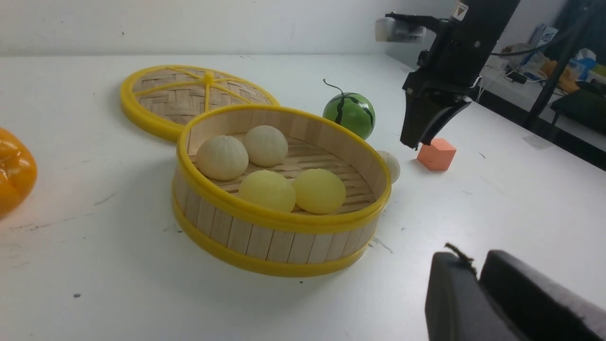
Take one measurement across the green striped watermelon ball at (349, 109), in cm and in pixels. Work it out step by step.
Physical size ≈ 7.0 cm
Edge pixels: (331, 100), (374, 123)
Size in pixels = sqrt((374 - 331)^2 + (123 - 100)^2) = 49 px
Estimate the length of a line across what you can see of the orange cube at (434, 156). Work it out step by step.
Physical size ≈ 5.2 cm
Edge pixels: (429, 169), (443, 139)
Size in pixels = sqrt((443 - 429)^2 + (169 - 139)^2) = 33 px
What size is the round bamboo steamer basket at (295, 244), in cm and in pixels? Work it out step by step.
Physical size ≈ 19.6 cm
Edge pixels: (175, 170), (381, 212)
Size in pixels = sqrt((381 - 175)^2 + (212 - 170)^2) = 210 px
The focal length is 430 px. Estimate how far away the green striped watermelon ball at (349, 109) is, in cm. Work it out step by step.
Distance = focal length * physical size / size in pixels = 430 * 7.0 / 49 = 61.4 cm
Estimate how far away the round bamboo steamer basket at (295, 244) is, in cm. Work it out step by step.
Distance = focal length * physical size / size in pixels = 430 * 19.6 / 210 = 40.1 cm
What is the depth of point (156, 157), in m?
0.490
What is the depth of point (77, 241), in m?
0.360
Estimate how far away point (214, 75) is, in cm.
65.4
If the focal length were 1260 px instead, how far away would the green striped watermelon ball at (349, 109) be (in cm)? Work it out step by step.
Distance = focal length * physical size / size in pixels = 1260 * 7.0 / 49 = 180.0 cm
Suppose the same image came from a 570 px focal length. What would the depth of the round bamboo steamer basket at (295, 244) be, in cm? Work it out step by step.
Distance = focal length * physical size / size in pixels = 570 * 19.6 / 210 = 53.2 cm
